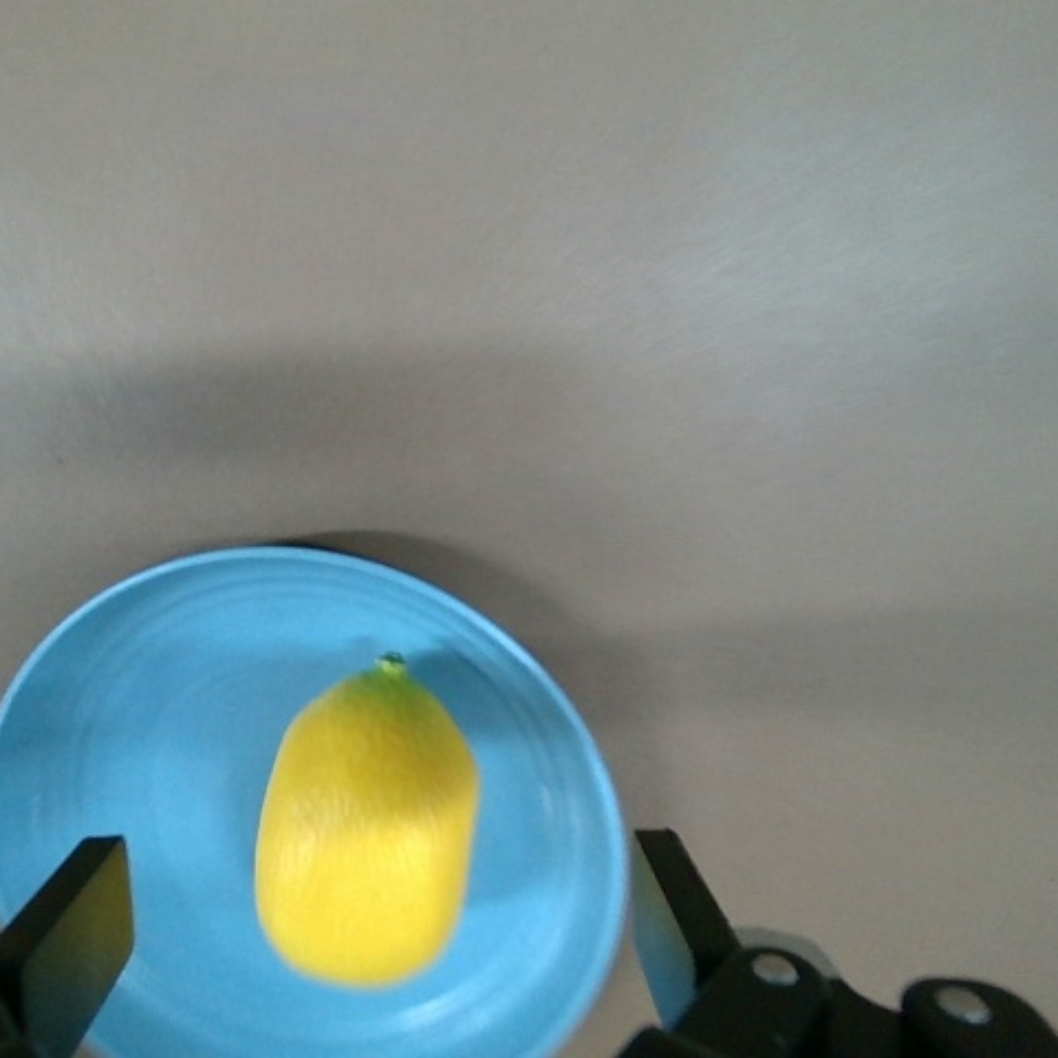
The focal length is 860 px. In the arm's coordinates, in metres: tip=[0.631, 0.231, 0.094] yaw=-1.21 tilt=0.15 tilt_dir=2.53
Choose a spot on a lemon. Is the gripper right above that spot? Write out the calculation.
Lemon: pixel (366, 825)
Where the gripper would land: (425, 708)
Error right in the picture ≈ -0.012 m
Error up in the picture ≈ -0.021 m
Picture right, in the arm's axes = (cos(yaw), sin(yaw)) = (cos(-1.21), sin(-1.21)) = (0.353, -0.936)
Picture up, in the arm's axes = (-sin(yaw), cos(yaw)) = (0.936, 0.353)
Move = error right * picture right + error up * picture up = -0.012 * (0.353, -0.936) + (-0.021) * (0.936, 0.353) = (-0.024, 0.004) m
New position = tip + move = (0.631, 0.231) + (-0.024, 0.004) = (0.607, 0.235) m
Length of the move = sqrt((-0.024)^2 + 0.004^2) = 0.024 m
Lined up (within 0.02 m)? 0.024 >= 0.02, so no
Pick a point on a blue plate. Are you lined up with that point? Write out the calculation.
Blue plate: pixel (124, 728)
Where the gripper would land: (425, 708)
Error right in the picture ≈ -0.100 m
Error up in the picture ≈ -0.021 m
Picture right, in the arm's axes = (cos(yaw), sin(yaw)) = (cos(-1.21), sin(-1.21)) = (0.353, -0.936)
Picture up, in the arm's axes = (-sin(yaw), cos(yaw)) = (0.936, 0.353)
Move = error right * picture right + error up * picture up = -0.100 * (0.353, -0.936) + (-0.021) * (0.936, 0.353) = (-0.055, 0.086) m
New position = tip + move = (0.631, 0.231) + (-0.055, 0.086) = (0.576, 0.317) m
Length of the move = sqrt((-0.055)^2 + 0.086^2) = 0.102 m
Lined up (within 0.02 m)? 0.102 >= 0.02, so no
